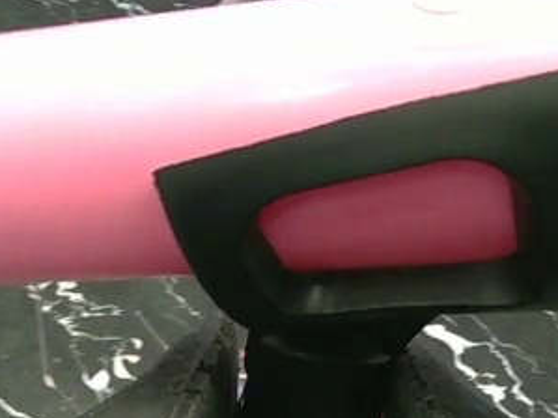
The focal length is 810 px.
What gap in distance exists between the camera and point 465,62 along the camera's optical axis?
0.263 feet

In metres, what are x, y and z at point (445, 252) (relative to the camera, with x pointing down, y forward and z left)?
(0.005, 0.086, -0.018)

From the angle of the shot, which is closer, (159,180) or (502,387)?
(159,180)

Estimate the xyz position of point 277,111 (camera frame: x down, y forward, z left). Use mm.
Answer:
(-10, 83, 0)

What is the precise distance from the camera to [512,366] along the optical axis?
14.35 inches

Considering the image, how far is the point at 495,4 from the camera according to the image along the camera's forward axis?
8.2cm

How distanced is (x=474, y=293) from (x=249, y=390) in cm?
5.0

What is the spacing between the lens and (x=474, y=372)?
360 millimetres

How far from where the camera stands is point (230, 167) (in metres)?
0.08

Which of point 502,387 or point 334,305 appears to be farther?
point 502,387

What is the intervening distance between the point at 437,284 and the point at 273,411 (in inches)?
1.75

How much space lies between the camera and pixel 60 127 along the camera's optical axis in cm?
8.8

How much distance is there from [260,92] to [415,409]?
48mm

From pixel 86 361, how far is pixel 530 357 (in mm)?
201

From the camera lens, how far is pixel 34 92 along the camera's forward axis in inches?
3.53

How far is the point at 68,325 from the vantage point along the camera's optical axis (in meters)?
0.35

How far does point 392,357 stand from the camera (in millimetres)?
116

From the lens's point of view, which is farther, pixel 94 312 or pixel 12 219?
pixel 94 312

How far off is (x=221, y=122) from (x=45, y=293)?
29.7 centimetres

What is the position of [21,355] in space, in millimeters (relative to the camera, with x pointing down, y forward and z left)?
(61, 335, 105)
